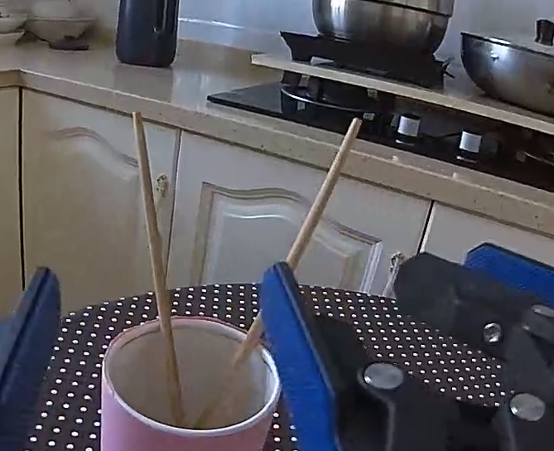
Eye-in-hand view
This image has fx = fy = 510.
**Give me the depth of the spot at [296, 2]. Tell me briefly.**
Close to 123.0 cm.

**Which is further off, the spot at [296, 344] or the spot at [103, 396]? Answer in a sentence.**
The spot at [103, 396] lies farther out.

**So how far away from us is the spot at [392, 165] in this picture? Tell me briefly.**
Roughly 66.4 cm from the viewpoint.

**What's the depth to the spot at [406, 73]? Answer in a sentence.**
I'd estimate 82.0 cm.

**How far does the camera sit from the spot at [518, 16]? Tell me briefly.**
Close to 100.9 cm.

